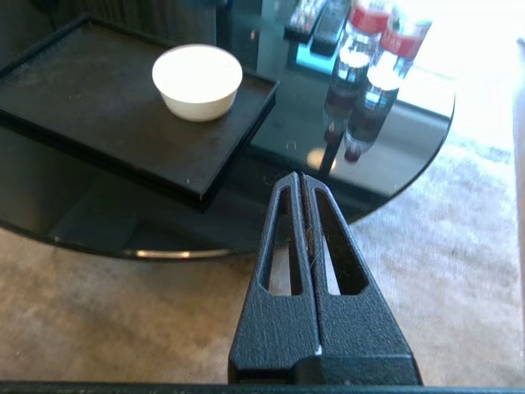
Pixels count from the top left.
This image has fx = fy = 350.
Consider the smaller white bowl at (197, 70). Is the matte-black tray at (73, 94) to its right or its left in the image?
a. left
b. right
a.
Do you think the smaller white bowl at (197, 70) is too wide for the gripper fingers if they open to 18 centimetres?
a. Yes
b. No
b.
